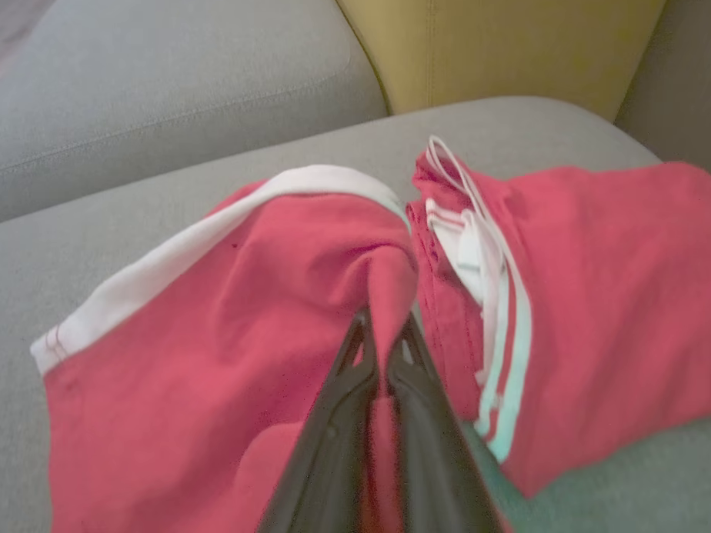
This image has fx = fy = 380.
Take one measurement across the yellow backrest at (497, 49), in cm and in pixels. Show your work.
Real size ≈ 33.8 cm
Endpoints: (365, 49), (643, 49)
Apparent size = 643 - 365 = 278 px
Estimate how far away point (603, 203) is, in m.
0.198
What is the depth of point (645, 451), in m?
0.156
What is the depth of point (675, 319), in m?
0.160
